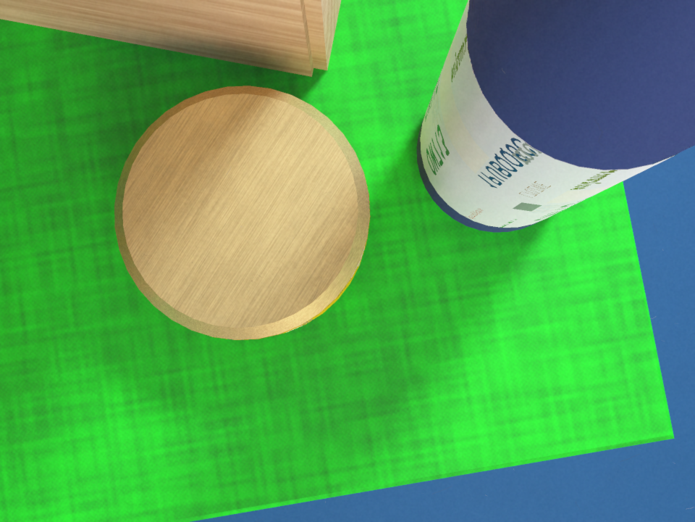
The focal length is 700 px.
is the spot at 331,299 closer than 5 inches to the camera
Nope
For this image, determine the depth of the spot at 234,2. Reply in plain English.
Maybe 8.4 inches.
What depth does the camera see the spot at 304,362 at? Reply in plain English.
Somewhere near 10.3 inches.
